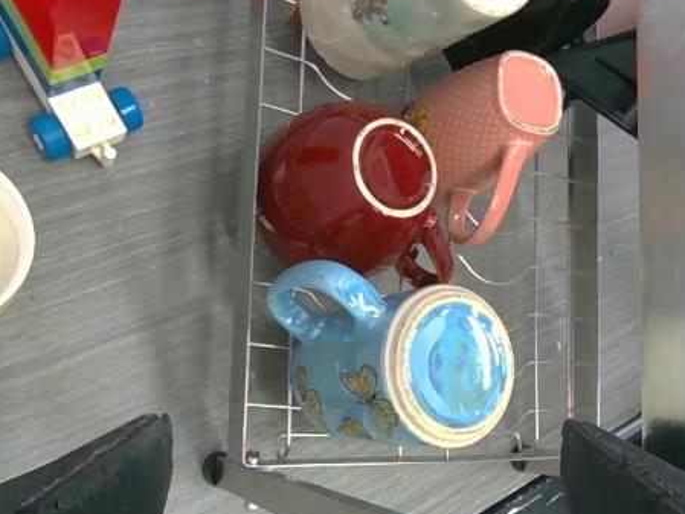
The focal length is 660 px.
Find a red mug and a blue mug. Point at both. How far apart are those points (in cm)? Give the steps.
Red mug: pixel (350, 167), depth ~ 35.4 cm
Blue mug: pixel (405, 360), depth ~ 32.2 cm
Gap in the image plane ~ 10.7 cm
Depth gap = 35.4 - 32.2 = 3.2 cm
Total distance = sqrt(gap in the image plane**2 + depth gap**2) = sqrt(10.7**2 + 3.2**2) = 11.2 cm
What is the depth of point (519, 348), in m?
0.569
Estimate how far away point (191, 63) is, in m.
0.444
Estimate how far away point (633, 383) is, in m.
0.640
